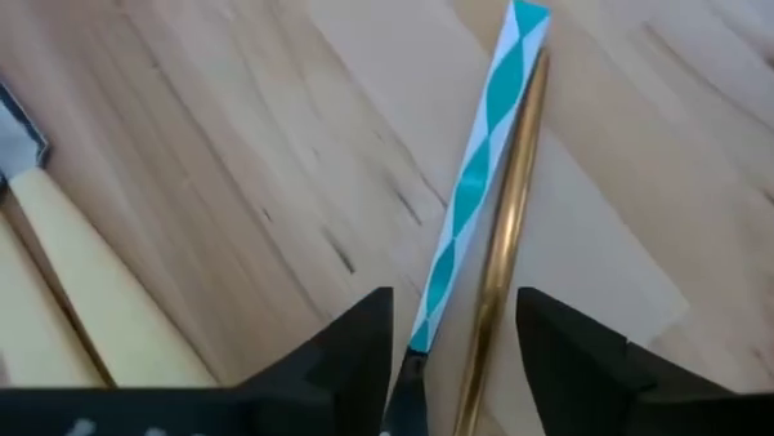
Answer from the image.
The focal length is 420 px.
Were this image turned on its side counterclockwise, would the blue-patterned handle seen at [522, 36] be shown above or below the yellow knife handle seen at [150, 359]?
above

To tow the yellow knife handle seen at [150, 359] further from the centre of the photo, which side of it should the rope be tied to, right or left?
left

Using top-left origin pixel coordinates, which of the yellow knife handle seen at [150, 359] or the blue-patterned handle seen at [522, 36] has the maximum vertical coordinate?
the yellow knife handle

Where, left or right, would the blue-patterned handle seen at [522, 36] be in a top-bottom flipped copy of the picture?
right

